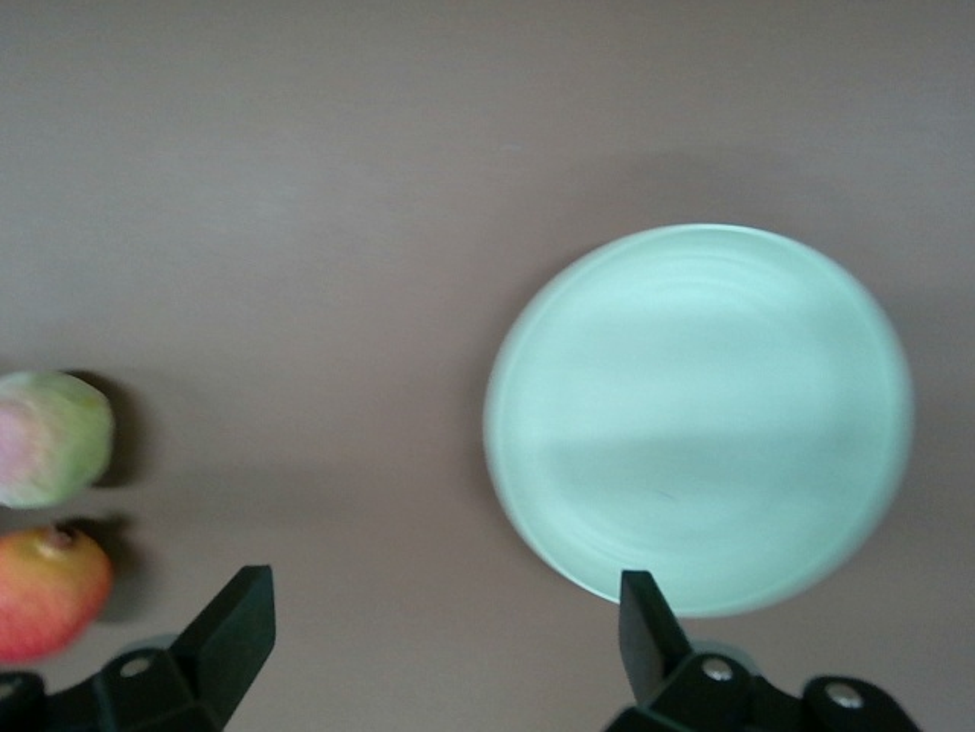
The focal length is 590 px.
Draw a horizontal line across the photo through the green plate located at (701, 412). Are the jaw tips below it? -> Yes.
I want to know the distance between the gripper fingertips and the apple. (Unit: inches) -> About 12.4 inches.
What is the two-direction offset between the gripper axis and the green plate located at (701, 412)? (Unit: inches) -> Right 5.3 inches, up 0.5 inches.
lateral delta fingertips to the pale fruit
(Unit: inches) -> Left 9.0 inches.
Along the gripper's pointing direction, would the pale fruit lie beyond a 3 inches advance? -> Yes.
